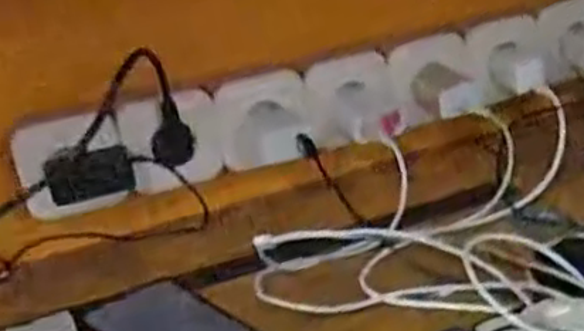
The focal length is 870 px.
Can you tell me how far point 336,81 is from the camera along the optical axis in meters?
0.767

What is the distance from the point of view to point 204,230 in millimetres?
800

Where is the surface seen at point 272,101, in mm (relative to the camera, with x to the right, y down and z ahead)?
(-16, -55, 751)

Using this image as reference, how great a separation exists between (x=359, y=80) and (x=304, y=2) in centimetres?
11.1

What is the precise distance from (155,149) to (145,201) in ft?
0.276

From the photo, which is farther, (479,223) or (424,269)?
(479,223)

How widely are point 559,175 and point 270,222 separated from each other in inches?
10.49

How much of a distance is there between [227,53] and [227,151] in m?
0.139

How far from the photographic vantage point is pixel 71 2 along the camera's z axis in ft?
2.553

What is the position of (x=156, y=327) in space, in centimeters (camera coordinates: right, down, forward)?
(-9.7, 11.6, 62.9)

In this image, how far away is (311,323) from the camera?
609 millimetres

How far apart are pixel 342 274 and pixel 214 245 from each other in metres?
0.164

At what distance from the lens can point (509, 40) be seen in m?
0.822

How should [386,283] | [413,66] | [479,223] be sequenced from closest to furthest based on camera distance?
[386,283], [479,223], [413,66]

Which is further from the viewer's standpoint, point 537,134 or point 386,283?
point 537,134

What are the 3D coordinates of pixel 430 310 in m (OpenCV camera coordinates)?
(0.095, 0.099, 0.589)

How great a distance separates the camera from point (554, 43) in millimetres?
825

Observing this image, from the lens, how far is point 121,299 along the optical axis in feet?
2.206

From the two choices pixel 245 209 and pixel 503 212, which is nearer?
pixel 503 212

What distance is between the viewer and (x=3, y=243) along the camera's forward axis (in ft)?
2.455

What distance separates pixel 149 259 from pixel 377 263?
0.230 meters

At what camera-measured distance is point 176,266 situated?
770mm

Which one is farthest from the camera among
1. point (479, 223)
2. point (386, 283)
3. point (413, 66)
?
point (413, 66)
